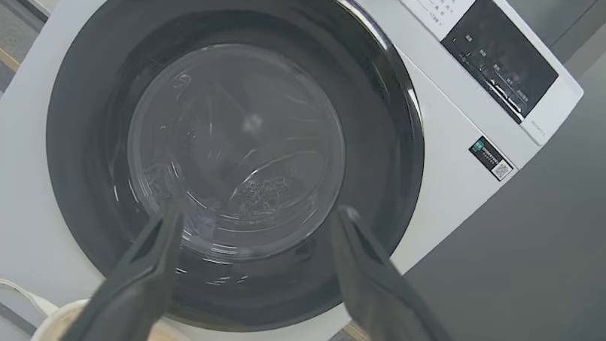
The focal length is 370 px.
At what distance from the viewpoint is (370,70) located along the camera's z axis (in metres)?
0.441

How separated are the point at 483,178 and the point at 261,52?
33.4 cm

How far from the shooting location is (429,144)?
50.1cm

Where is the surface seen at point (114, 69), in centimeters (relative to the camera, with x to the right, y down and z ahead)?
(-23.6, -12.7, 45.0)

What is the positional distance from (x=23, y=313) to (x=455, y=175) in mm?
700

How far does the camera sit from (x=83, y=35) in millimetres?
413

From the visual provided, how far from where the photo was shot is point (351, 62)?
0.444 meters

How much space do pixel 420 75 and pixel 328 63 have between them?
117 mm

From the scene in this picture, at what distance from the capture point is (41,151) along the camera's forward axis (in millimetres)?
481

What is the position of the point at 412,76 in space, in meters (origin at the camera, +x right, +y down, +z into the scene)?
(0.135, -0.116, 0.475)

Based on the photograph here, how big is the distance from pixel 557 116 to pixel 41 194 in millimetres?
712

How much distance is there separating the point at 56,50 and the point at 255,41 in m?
0.250

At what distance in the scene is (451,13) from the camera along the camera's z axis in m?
0.459

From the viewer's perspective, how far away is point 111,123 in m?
0.479

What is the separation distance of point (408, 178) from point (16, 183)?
536mm

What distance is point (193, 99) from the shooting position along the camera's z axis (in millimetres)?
495

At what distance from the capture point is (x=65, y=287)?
552mm

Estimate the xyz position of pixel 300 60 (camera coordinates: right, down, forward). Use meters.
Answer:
(-0.002, -0.136, 0.465)
